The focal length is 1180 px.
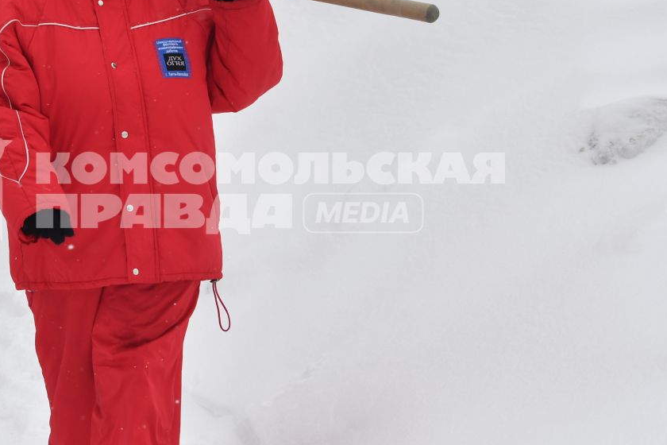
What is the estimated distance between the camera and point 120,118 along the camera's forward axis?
279 centimetres

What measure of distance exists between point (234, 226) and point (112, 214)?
7.92ft

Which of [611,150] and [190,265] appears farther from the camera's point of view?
[611,150]

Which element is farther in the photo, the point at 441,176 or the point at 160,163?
the point at 441,176

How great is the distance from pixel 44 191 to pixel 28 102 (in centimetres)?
22

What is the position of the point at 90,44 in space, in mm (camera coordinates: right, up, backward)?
(-585, 427, -2789)

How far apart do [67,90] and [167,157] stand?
289 millimetres

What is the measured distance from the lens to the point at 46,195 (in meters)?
2.67

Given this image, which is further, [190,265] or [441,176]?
[441,176]

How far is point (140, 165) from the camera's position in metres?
2.79

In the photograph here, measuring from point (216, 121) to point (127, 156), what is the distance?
348 cm

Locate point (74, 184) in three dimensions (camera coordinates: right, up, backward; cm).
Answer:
(-62, 9, -276)

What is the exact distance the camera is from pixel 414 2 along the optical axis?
2.67 metres

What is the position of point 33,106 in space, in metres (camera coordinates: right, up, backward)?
(-0.71, 0.27, -2.74)

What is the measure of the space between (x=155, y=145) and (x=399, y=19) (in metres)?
3.21

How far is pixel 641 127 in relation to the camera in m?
3.84

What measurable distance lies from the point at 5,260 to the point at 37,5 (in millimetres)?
3202

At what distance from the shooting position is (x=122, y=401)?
2.88 m

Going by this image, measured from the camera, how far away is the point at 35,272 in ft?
9.12

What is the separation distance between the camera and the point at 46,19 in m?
2.76

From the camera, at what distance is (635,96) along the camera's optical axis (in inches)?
157
